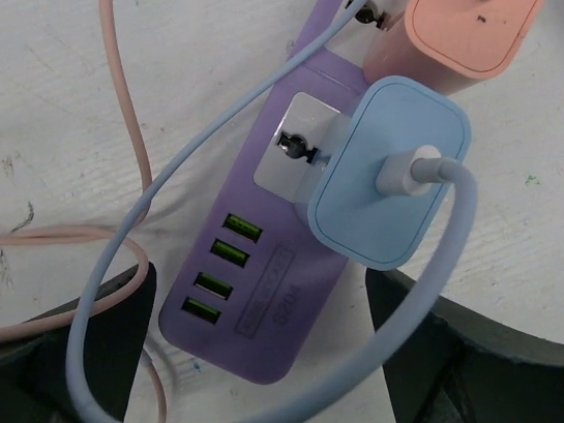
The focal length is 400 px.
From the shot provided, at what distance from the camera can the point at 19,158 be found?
0.158 meters

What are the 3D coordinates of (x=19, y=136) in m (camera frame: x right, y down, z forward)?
(-0.104, -0.030, 0.157)

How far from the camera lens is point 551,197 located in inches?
6.57

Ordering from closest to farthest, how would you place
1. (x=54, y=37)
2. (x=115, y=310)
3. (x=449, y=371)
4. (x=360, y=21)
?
(x=449, y=371), (x=115, y=310), (x=360, y=21), (x=54, y=37)

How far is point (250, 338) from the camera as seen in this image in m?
0.137

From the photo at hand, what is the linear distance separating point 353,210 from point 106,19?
0.130m

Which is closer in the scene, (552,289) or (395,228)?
(395,228)

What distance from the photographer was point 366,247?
0.092 meters

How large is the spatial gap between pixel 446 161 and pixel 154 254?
128 millimetres

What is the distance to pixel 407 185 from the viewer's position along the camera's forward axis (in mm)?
78

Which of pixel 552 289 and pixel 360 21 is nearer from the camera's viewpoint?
pixel 360 21

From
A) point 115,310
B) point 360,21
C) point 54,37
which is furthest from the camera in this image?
point 54,37

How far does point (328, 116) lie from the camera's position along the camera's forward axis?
0.434 feet

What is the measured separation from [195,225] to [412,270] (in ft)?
0.300

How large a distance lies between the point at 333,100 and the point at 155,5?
3.26 inches

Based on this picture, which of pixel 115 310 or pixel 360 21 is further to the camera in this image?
pixel 360 21

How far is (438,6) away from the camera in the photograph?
0.290 ft

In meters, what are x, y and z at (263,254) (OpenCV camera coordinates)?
(-0.006, 0.014, 0.134)

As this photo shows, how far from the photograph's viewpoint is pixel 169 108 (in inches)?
6.24

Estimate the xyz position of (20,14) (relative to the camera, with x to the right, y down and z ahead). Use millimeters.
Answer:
(-102, -76, 153)

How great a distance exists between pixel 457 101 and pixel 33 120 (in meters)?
0.170

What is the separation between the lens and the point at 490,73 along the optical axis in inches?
3.55

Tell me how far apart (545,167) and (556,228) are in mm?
26
